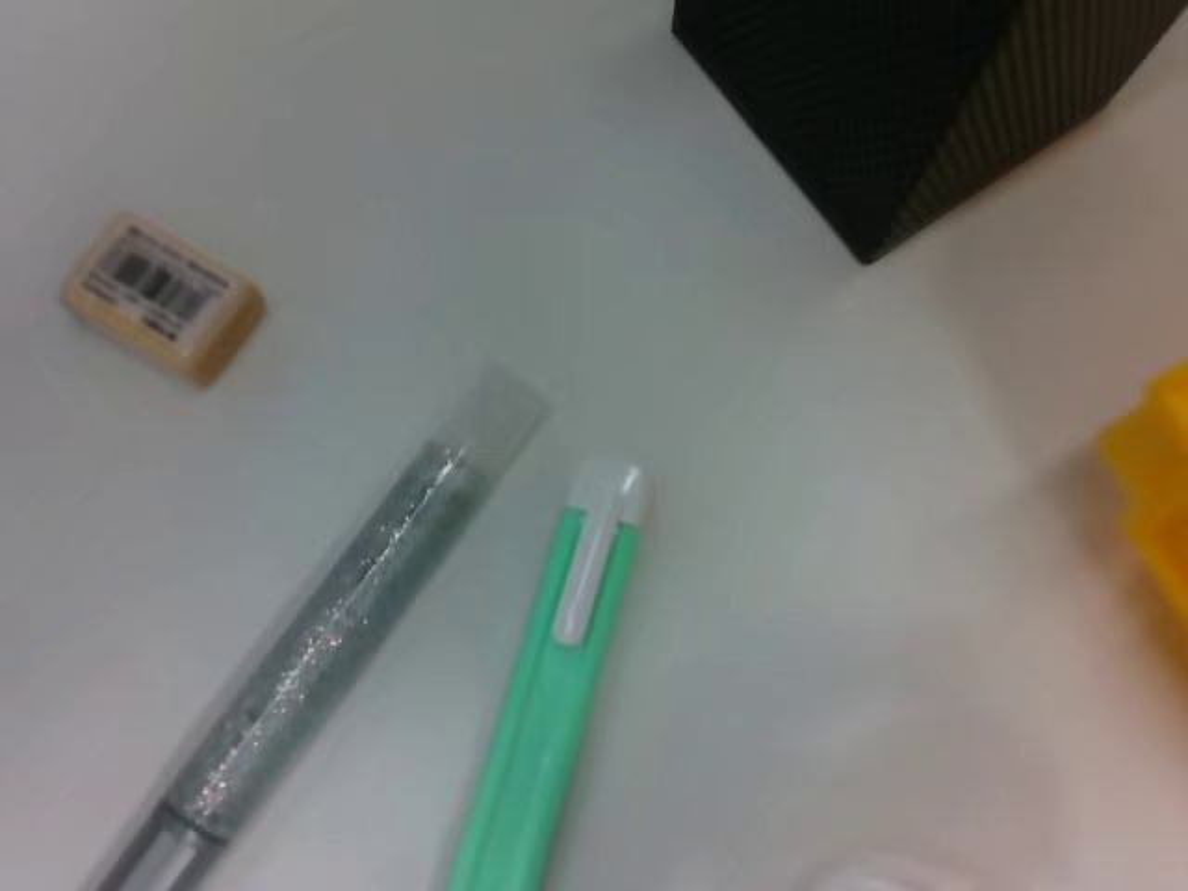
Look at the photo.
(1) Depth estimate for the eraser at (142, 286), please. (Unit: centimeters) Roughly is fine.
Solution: Measured from the camera, the eraser at (142, 286) is 22 cm away.
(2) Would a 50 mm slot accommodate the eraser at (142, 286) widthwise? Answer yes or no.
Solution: Yes
